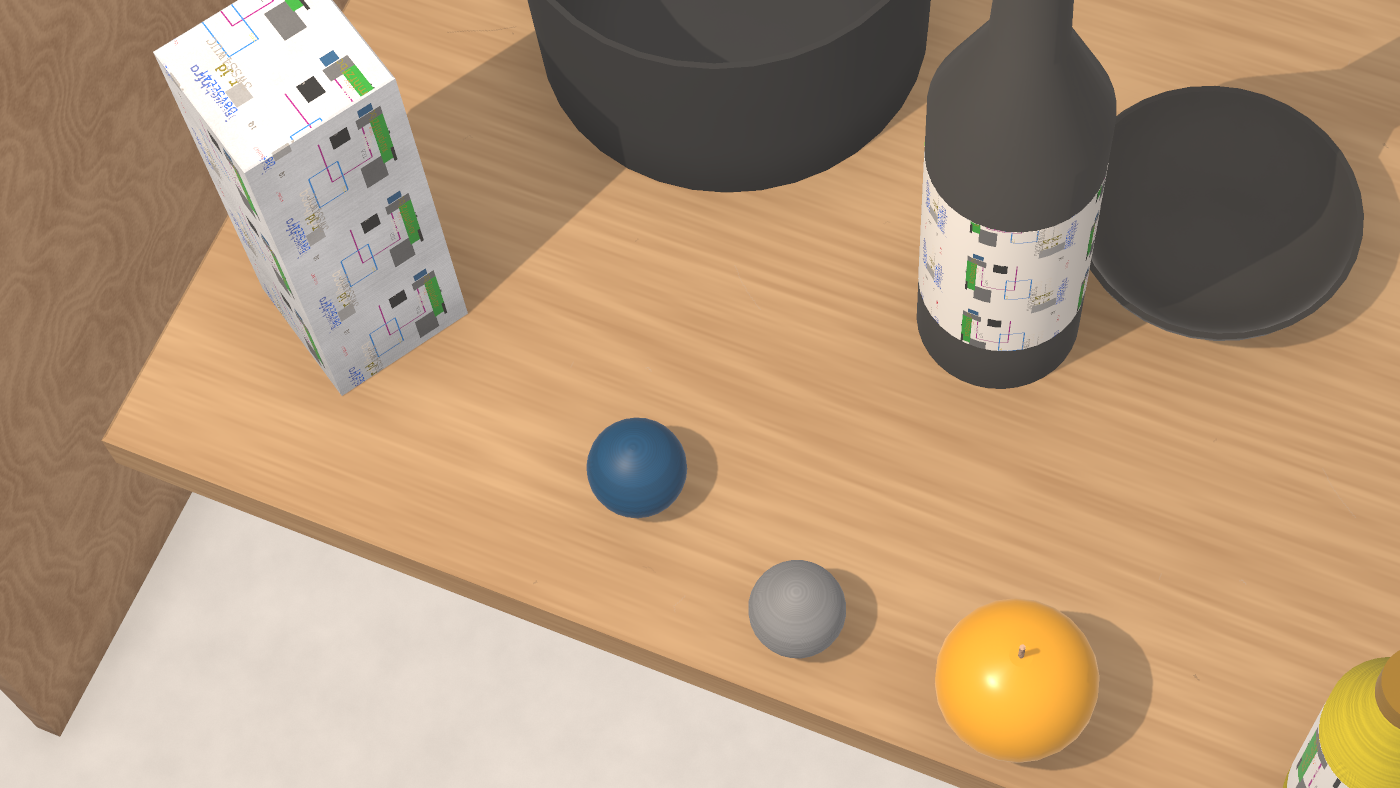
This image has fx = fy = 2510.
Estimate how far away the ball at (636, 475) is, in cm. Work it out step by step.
True size ≈ 4.4 cm
Edge pixels: (636, 418), (636, 517)
Apparent size = 517 − 418 = 99 px
Depth = focal length × true size ÷ apparent size = 2510 × 4.4 ÷ 99 = 111.6 cm
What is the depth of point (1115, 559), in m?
1.121
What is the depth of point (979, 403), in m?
1.157
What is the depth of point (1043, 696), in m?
1.034
